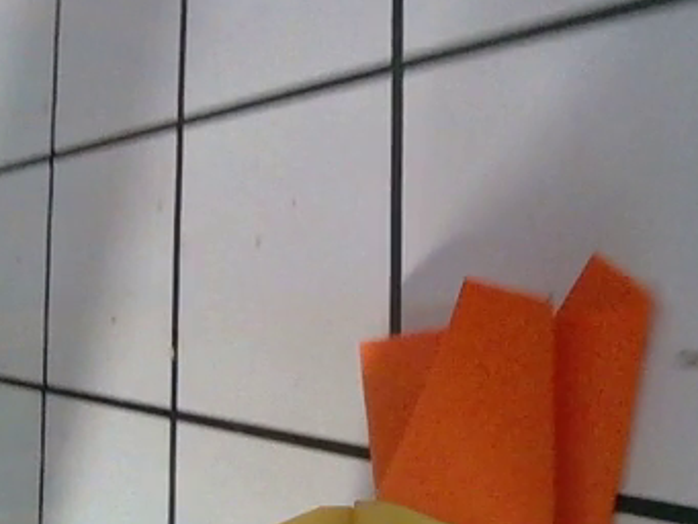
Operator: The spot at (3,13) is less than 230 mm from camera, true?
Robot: No
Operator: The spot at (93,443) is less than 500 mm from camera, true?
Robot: Yes
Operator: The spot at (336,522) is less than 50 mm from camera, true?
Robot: No
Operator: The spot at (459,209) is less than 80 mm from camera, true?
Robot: No
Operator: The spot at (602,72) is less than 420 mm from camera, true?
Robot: Yes
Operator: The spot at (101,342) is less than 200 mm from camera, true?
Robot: No
